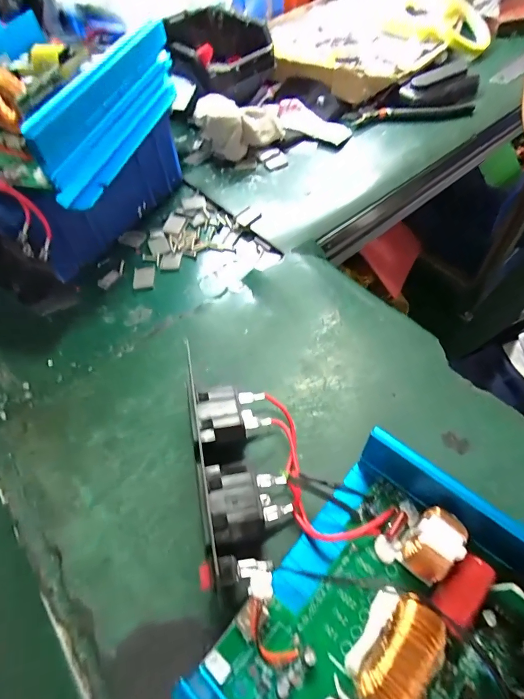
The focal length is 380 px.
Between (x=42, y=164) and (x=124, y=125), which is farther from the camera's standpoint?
(x=124, y=125)

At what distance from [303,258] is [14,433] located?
0.266m

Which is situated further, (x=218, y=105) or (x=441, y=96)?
(x=441, y=96)

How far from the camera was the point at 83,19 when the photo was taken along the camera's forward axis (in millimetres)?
505

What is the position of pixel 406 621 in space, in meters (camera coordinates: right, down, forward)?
(0.055, 0.104, 0.145)

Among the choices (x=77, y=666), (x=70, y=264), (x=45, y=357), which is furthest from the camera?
(x=70, y=264)

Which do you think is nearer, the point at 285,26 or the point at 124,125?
the point at 124,125

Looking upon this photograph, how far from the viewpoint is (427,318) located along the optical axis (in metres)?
1.168

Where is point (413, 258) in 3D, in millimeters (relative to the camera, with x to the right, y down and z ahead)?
(437, -261, 1089)

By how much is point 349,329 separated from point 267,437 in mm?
110

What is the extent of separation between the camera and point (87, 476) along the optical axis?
24.4 cm

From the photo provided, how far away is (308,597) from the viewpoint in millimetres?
184

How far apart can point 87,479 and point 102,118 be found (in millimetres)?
263

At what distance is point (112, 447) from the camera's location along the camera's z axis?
0.255 metres

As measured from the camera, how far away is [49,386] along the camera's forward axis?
0.954 ft

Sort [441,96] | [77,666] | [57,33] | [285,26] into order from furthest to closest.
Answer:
1. [285,26]
2. [57,33]
3. [441,96]
4. [77,666]

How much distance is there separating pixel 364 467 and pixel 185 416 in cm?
12.4

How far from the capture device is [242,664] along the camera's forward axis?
0.171 m

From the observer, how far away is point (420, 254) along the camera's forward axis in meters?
1.098

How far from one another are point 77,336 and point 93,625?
7.87 inches

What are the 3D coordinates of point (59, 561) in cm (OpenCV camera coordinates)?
(-11.5, 12.1, 21.5)

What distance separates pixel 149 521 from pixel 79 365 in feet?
0.451

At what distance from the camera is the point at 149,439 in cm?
25.7
